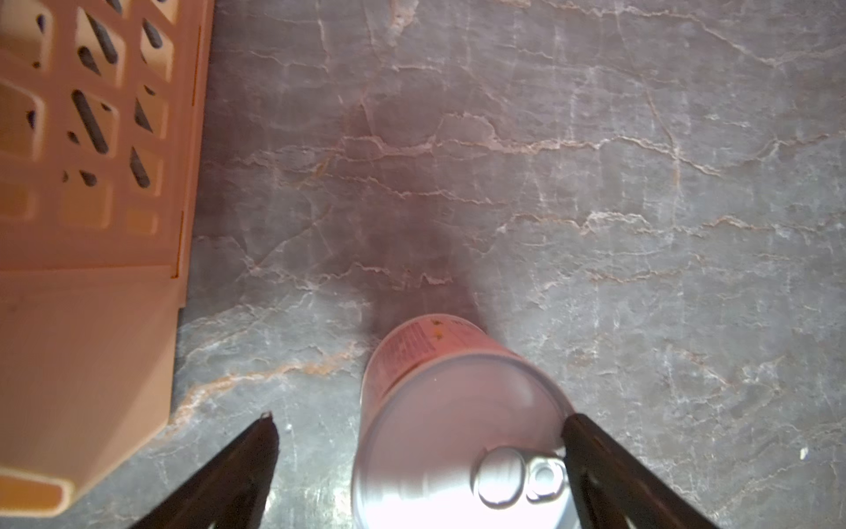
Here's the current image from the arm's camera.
In the photo, the tan slotted file organizer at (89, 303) is found to the left of the gripper.
To reach the chicken noodle can, the hand has to go right.
Along the camera's viewing axis, the chicken noodle can is 91 mm out.
The approach-axis offset between the TCP and the tan slotted file organizer is 11 mm.
To aim directly at the tan slotted file organizer, the end effector must shift, in its own camera frame, up.
